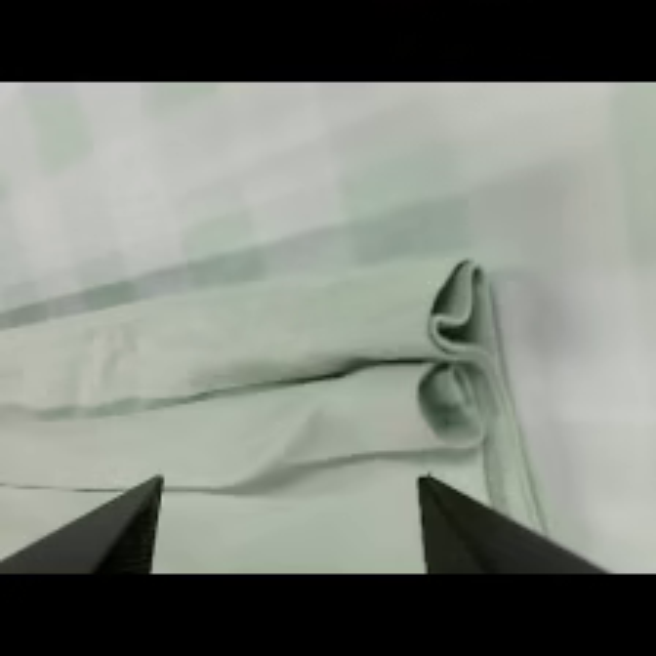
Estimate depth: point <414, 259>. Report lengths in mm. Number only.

204

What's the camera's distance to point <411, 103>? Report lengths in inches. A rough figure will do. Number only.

7

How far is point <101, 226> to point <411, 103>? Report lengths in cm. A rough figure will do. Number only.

16

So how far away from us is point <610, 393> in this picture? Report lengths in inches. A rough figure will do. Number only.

7

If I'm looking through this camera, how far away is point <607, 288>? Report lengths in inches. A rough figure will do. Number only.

7

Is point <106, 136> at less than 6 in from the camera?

No.

